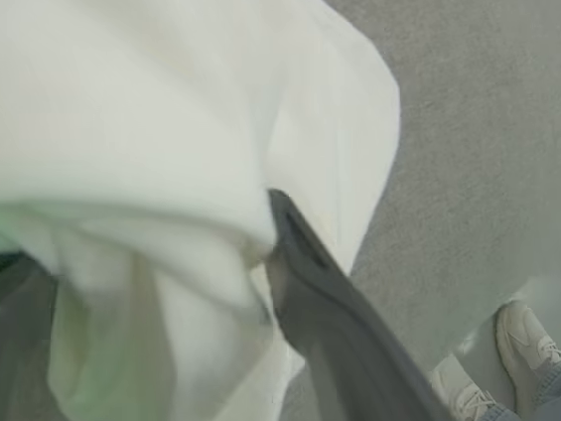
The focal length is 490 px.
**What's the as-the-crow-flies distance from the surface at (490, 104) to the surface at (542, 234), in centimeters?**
9.7 cm

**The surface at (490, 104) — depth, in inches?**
12.3 in

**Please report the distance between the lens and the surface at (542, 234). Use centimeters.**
35.5 cm

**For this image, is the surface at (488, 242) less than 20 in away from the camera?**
yes

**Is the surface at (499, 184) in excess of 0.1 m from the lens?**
yes

